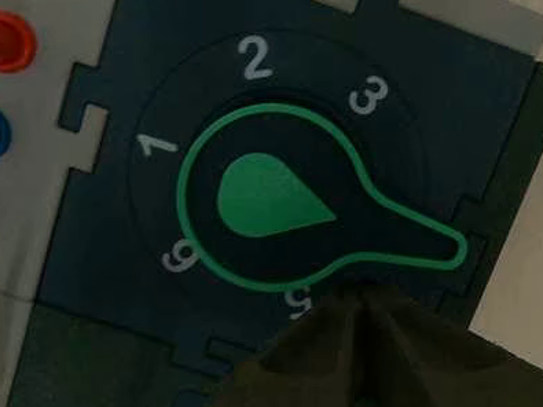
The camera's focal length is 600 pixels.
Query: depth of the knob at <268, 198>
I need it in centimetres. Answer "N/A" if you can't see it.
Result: 12.8
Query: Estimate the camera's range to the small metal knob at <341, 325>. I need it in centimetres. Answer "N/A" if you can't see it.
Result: N/A
